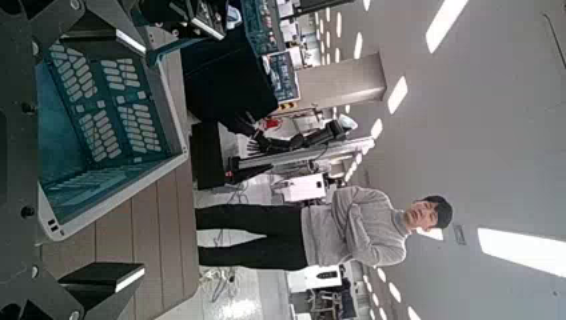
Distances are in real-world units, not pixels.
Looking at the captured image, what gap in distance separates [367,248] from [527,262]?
5.806ft

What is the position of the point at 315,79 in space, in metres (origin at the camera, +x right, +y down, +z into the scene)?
(0.486, -1.282, 4.463)

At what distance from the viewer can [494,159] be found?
2.642 m

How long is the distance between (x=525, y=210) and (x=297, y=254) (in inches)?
80.71

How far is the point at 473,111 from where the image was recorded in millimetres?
2856

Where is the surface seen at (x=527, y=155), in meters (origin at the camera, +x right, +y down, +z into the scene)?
(1.938, -0.053, 2.275)

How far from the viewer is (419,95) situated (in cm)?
387.3

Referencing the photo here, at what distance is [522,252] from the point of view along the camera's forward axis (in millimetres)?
2399

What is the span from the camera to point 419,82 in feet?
12.525

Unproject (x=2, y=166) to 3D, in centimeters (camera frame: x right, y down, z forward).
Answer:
(-8.6, 0.1, 8.8)

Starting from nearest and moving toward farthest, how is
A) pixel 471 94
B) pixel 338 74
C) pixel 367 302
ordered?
pixel 471 94
pixel 338 74
pixel 367 302

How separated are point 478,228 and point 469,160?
0.721 m

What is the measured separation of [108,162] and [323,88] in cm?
426.5

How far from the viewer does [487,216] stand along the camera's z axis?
9.321 feet

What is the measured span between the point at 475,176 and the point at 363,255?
81.97 inches

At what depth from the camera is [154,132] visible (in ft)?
1.444

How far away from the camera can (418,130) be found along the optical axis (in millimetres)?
4057

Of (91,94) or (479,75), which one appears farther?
(479,75)

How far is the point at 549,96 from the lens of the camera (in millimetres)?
2034

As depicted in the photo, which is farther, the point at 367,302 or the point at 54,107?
the point at 367,302

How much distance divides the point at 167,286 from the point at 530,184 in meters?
2.772

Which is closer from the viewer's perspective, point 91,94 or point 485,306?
point 91,94

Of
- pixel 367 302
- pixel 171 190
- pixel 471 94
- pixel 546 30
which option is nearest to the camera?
pixel 171 190
